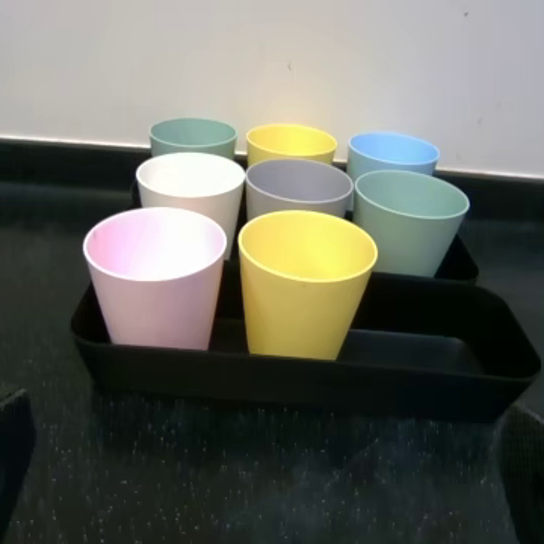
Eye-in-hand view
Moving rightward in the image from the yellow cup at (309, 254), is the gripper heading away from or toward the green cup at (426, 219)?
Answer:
toward
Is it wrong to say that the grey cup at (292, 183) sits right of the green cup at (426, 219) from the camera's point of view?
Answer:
yes
